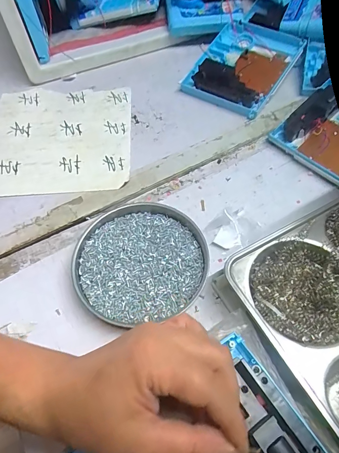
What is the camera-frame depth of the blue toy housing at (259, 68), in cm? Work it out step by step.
Opposite edges: (180, 89), (305, 41)
Actual size parallel to the image plane ≈ 21.1 cm
Size in the image = sqrt((305 - 180)^2 + (89 - 41)^2) = 134 px
Focal length ≈ 310 px
Distance from the camera = focal length * actual size / size in the image = 310 * 21.1 / 134 = 48.8 cm
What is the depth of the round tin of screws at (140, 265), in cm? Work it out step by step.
Opposite edges: (70, 265), (209, 265)
Actual size parallel to the image plane ≈ 14.9 cm
Size in the image = 209 - 70 = 139 px
Distance from the camera = focal length * actual size / size in the image = 310 * 14.9 / 139 = 33.2 cm
